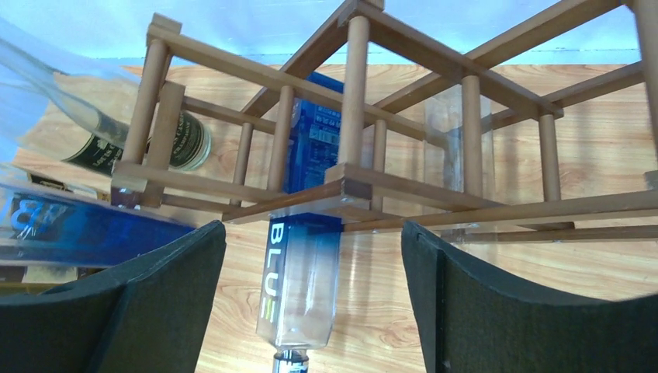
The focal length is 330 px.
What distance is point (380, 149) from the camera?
0.330m

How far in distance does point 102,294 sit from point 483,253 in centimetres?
30.5

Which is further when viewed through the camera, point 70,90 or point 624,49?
point 624,49

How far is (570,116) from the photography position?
377 millimetres

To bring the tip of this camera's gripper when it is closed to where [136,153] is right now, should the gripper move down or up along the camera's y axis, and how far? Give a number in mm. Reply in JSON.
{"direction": "up", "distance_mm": 41}

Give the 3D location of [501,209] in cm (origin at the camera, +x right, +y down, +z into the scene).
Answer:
(11.1, 1.6, 20.9)

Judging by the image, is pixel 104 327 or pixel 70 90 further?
pixel 70 90

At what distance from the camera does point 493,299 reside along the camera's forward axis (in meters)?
0.068

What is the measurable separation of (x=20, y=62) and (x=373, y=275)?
0.396 metres

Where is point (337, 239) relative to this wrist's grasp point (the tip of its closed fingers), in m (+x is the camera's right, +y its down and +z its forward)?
(0.017, 0.035, 0.185)

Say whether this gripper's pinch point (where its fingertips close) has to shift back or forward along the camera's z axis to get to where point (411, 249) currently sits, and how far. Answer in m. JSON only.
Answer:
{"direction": "back", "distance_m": 0.018}

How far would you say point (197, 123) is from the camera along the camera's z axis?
1.508 ft

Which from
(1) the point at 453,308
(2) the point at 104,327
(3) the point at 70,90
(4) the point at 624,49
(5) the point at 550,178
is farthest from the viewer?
(4) the point at 624,49

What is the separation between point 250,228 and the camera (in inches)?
17.44

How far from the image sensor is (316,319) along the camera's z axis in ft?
1.004

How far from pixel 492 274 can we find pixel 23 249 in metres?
0.338

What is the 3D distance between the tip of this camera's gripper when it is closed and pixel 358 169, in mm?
49

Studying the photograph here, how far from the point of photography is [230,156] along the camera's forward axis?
0.479 m

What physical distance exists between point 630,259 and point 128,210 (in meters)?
0.518

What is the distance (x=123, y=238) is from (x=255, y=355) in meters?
0.202

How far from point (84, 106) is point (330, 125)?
0.818 feet

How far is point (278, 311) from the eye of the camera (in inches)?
11.86

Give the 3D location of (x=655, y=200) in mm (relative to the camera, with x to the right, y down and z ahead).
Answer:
(147, 7, 148)

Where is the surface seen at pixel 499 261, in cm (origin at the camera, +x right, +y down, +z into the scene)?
(18.6, 8.2, 35.6)

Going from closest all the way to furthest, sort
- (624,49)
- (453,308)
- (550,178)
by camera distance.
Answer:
(453,308) → (550,178) → (624,49)

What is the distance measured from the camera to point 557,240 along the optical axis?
0.277 metres

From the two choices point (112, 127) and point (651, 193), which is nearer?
point (651, 193)
